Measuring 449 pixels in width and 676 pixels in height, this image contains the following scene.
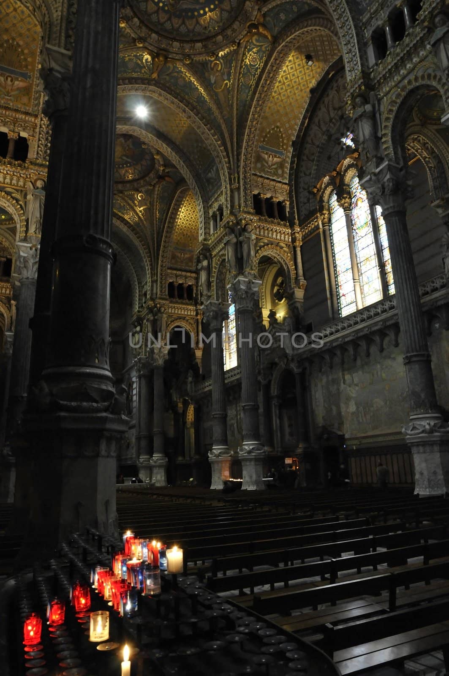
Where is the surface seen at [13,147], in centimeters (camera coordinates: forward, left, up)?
(1421, 650, 588)

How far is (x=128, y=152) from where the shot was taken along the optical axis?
21.6 m

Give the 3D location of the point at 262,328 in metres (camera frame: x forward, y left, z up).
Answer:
(20.69, -1.71, 0.41)

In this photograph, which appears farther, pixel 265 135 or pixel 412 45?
pixel 265 135

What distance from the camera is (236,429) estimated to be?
2195 centimetres

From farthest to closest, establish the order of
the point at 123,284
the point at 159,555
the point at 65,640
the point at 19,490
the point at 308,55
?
1. the point at 123,284
2. the point at 308,55
3. the point at 19,490
4. the point at 159,555
5. the point at 65,640

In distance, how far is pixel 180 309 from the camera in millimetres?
25203

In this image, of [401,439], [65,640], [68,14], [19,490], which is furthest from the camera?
[401,439]

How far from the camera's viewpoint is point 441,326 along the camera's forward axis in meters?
12.3

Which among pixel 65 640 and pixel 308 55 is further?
pixel 308 55

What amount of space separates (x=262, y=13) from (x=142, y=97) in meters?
5.20

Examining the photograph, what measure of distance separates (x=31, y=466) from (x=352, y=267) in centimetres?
1413

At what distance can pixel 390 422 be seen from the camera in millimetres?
13852

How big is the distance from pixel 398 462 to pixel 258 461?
4.24 m

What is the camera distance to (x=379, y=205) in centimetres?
1093

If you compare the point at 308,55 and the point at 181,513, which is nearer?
the point at 181,513

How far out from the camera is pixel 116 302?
31750 millimetres

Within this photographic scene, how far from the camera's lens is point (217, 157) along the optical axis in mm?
17672

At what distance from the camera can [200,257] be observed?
63.5 ft

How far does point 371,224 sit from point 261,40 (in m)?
7.35

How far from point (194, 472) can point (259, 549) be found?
21.2 metres

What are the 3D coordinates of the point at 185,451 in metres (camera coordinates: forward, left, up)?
(26.12, 2.23, -6.43)

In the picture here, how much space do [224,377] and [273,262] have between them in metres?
6.89
